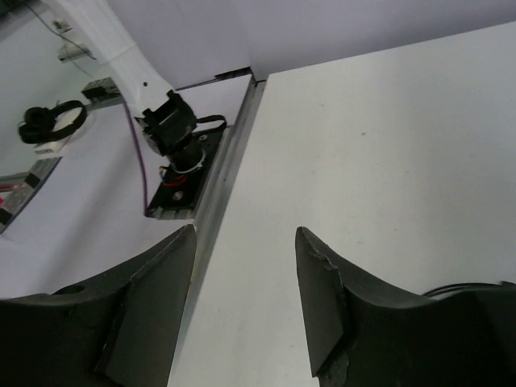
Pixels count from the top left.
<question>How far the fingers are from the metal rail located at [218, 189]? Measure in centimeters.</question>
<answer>39.6 centimeters</answer>
